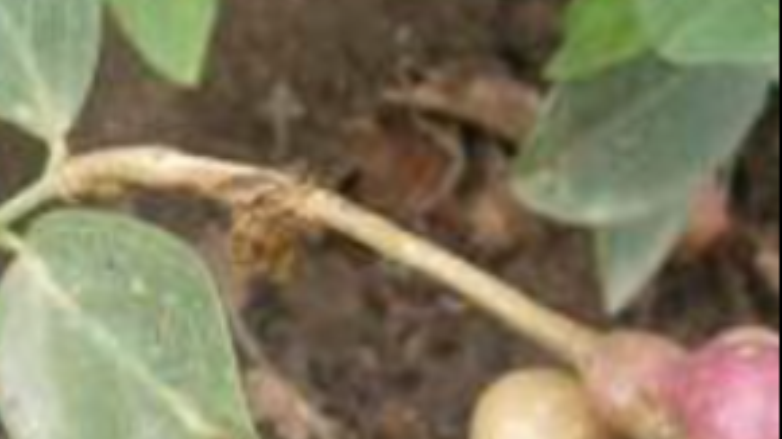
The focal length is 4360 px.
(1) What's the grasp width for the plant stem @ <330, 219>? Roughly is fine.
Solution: 3 millimeters
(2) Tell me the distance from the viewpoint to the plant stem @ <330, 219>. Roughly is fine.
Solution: 412 millimeters
